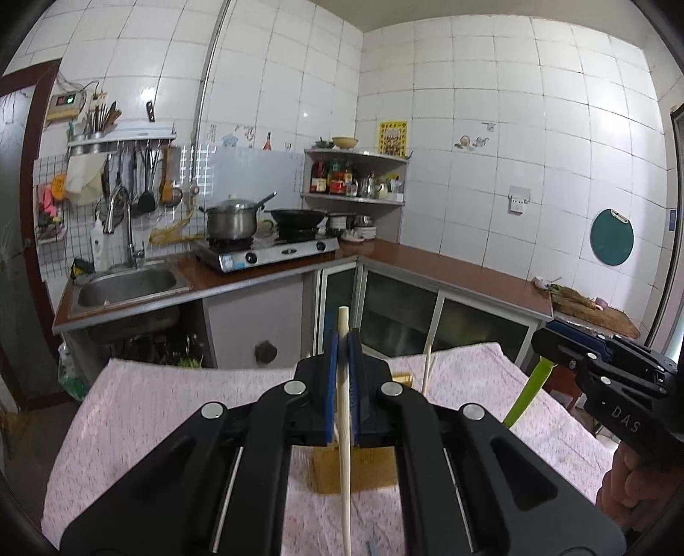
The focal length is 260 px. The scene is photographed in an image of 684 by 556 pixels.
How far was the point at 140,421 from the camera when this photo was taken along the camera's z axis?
0.310m

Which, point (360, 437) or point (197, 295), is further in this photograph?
point (197, 295)

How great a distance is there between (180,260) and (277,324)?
0.600 meters

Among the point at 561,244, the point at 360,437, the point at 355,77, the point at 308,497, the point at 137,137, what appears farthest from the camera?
the point at 355,77

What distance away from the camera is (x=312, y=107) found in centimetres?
166.0

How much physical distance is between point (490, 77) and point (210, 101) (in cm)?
180.4

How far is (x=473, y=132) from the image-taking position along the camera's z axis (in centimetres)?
143.5

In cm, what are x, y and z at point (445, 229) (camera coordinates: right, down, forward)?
(72.4, -31.1, 173.3)

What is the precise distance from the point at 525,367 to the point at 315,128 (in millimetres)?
2016

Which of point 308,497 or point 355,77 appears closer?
point 308,497

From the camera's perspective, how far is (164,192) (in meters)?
1.045

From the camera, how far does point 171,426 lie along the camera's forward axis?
32.9 cm

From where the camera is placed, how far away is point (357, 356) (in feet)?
0.311

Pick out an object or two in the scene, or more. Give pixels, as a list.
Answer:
- chopstick (345, 449)

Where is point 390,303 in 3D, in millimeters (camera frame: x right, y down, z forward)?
(288, 177, 1519)

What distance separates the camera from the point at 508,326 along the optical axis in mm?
1043

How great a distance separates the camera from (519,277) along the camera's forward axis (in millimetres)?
1433

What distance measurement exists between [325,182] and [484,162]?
3.662ft
